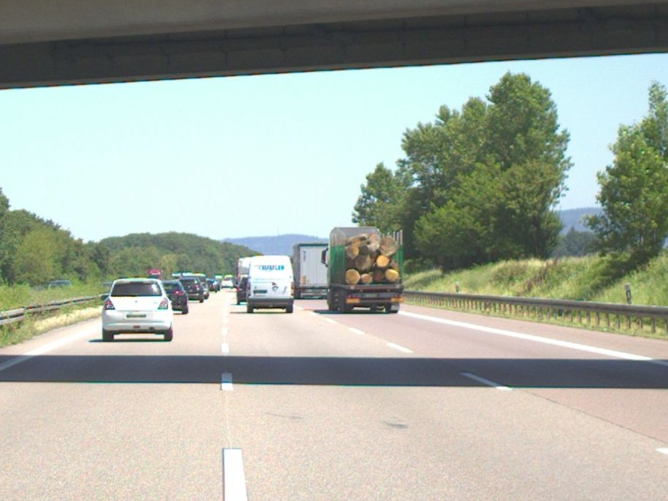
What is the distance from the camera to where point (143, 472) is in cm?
1970

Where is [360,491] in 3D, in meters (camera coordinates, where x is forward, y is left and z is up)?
(18.11, -0.19, -1.71)

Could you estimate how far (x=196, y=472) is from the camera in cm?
1970

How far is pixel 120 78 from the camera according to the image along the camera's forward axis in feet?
152

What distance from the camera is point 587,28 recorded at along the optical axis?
143 feet

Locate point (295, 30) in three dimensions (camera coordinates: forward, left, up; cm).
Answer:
(4526, 68, 388)

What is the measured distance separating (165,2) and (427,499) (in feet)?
73.0

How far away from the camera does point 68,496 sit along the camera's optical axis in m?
17.8

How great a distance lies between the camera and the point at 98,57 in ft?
151

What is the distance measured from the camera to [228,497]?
17.6 meters

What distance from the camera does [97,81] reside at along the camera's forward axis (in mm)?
46800

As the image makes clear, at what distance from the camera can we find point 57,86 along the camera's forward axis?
1852 inches

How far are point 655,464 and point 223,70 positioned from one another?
25.8 m

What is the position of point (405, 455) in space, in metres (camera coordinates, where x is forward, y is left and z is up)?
(21.82, -0.61, -1.75)

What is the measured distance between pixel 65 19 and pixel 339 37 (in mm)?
6804

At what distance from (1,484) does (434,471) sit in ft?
11.8

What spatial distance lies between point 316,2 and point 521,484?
2004cm
